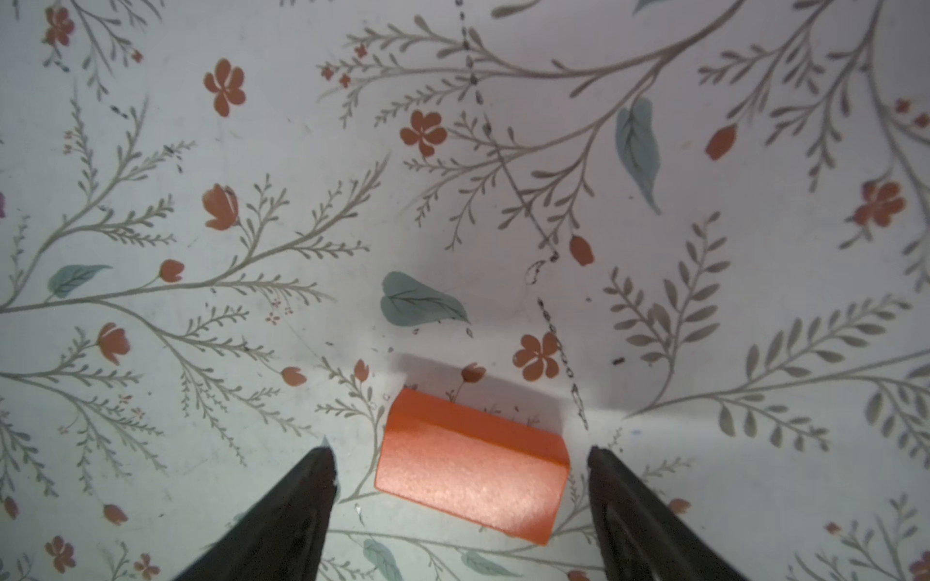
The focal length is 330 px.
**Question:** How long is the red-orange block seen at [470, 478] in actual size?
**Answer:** Estimated 60 mm.

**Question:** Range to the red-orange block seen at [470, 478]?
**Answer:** The camera is 106 mm from the red-orange block seen at [470, 478].

